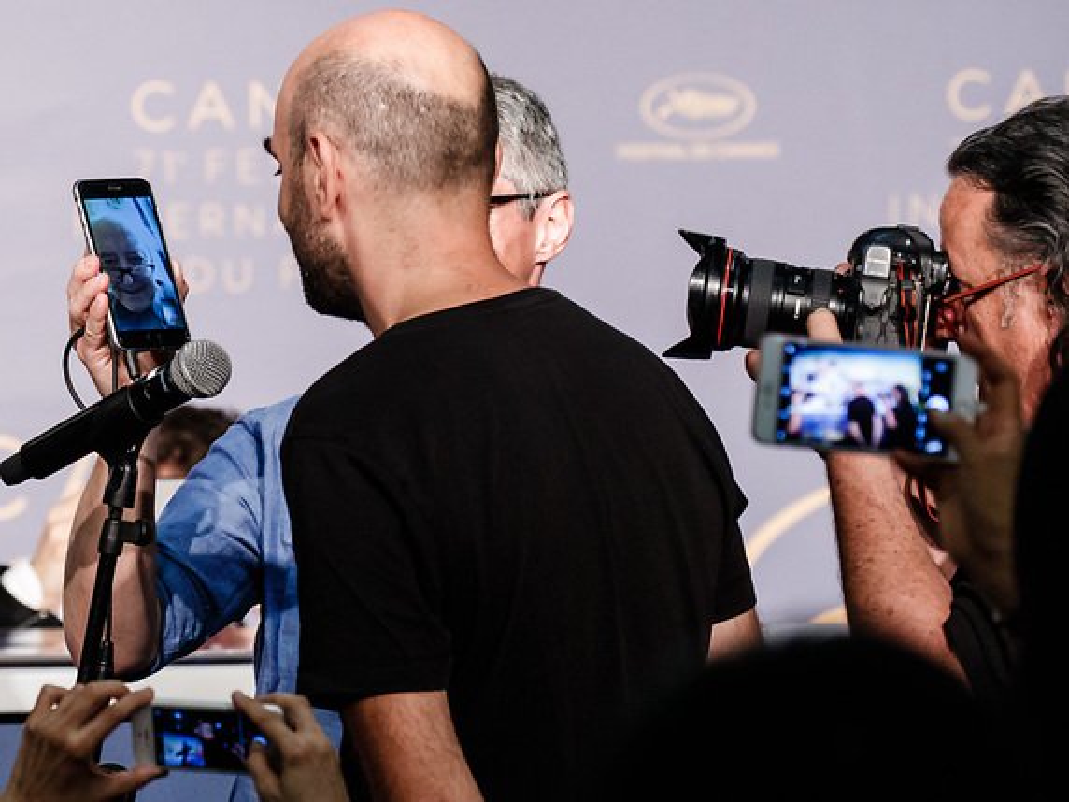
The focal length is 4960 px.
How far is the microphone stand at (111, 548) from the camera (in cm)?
430.5
